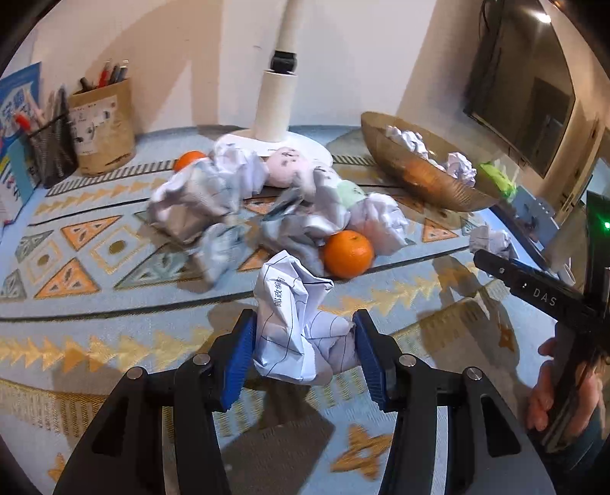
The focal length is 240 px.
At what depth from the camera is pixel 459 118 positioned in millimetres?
448

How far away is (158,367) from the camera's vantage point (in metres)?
0.105

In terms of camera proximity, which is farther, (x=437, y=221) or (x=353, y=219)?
(x=437, y=221)

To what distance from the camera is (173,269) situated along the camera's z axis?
15.4cm

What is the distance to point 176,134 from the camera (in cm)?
30.0

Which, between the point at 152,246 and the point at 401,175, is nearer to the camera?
the point at 152,246

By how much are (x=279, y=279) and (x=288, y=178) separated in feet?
0.426

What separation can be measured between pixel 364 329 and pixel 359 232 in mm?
95

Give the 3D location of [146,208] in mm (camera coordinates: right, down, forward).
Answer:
(-153, -39, 190)

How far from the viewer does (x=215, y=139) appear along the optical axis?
0.314 meters

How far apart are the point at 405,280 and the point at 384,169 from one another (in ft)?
0.607

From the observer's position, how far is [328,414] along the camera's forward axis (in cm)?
10.9

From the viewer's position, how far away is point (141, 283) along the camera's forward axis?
0.138m

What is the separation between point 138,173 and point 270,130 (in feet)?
0.594

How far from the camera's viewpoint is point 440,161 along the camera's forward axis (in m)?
0.411

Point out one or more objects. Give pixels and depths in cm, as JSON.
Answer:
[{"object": "paper ball", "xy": [296, 324], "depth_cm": 9.6}]

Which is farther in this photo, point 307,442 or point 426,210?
point 426,210

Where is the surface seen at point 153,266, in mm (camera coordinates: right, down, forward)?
(-114, 13, 151)
